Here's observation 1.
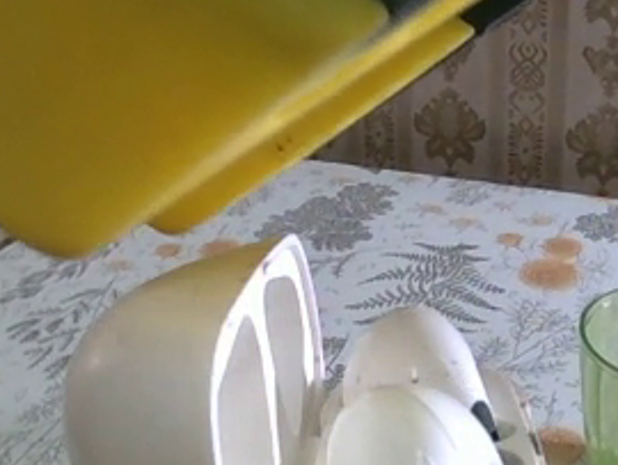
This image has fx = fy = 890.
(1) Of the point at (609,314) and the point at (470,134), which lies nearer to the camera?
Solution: The point at (609,314).
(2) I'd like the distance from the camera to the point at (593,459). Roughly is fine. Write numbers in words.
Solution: Thirty-nine centimetres.
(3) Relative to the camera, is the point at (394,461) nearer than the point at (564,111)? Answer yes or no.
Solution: Yes.
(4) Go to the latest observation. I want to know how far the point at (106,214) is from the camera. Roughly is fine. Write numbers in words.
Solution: Seven centimetres.
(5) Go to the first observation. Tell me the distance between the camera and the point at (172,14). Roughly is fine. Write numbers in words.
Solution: Six centimetres.
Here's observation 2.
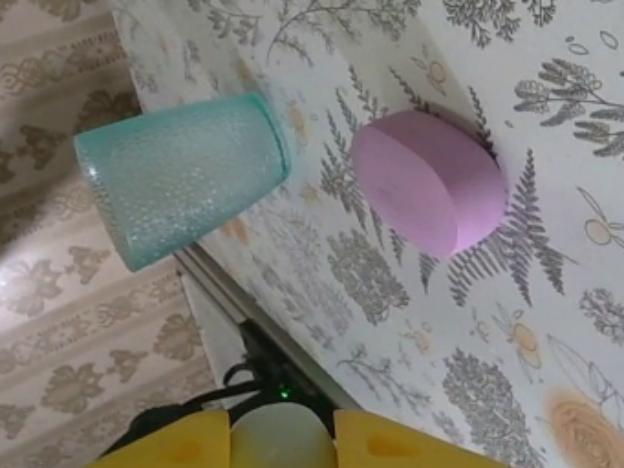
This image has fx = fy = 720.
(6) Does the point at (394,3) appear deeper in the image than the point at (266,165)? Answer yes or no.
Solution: No.
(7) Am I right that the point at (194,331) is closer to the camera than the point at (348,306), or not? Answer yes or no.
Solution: No.
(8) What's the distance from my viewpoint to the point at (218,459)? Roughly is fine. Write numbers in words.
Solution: Eight centimetres.
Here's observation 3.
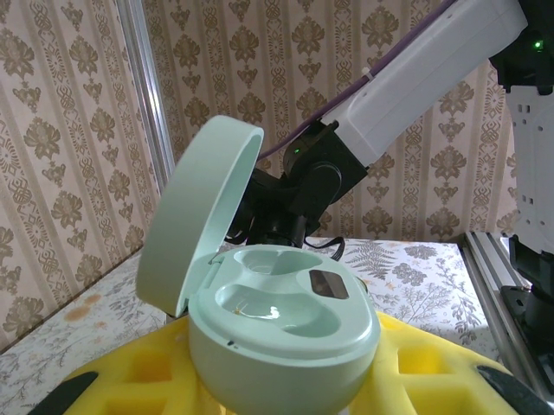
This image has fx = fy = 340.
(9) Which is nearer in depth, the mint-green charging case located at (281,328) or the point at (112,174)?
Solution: The mint-green charging case located at (281,328).
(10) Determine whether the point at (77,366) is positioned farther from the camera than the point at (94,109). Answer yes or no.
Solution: No.
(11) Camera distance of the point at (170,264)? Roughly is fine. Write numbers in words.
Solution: Seven centimetres.
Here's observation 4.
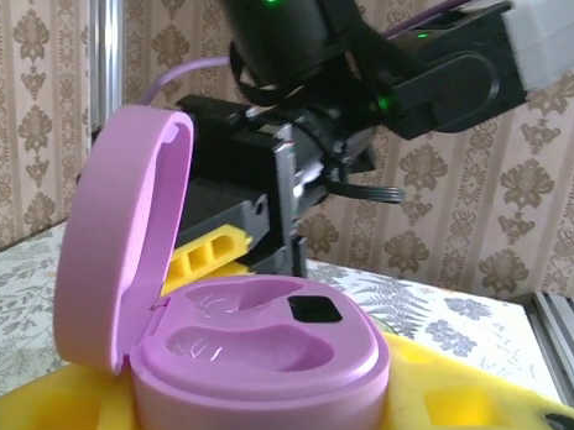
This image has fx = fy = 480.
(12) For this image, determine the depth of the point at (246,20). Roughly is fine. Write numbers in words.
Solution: Twenty-five centimetres.
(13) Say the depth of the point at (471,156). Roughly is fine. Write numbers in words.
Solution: Seventy centimetres.
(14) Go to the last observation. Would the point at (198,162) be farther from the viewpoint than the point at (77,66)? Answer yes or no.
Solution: No.
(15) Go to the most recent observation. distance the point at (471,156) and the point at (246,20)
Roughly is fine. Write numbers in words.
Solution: Fifty-three centimetres.
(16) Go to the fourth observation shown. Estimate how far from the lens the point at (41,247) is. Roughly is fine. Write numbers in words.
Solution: Sixty-eight centimetres.
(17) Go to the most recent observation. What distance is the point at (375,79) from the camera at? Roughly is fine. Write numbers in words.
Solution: Twenty-seven centimetres.
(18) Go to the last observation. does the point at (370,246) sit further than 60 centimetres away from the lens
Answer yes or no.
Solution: Yes.
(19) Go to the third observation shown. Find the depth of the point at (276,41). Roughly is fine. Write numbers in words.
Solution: Seventy centimetres.
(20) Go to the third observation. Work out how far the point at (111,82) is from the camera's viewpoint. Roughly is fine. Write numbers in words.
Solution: Seventy-three centimetres.
